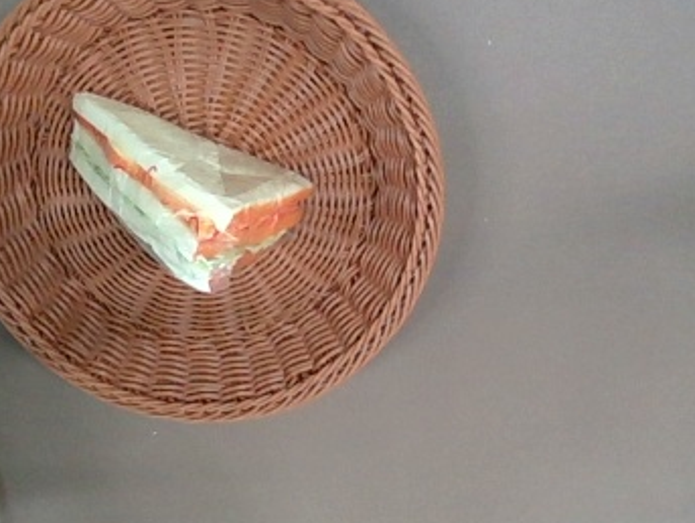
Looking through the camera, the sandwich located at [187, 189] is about 42 cm away.
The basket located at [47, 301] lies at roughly 47 cm from the camera.
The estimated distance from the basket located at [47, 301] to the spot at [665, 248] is 41 cm.
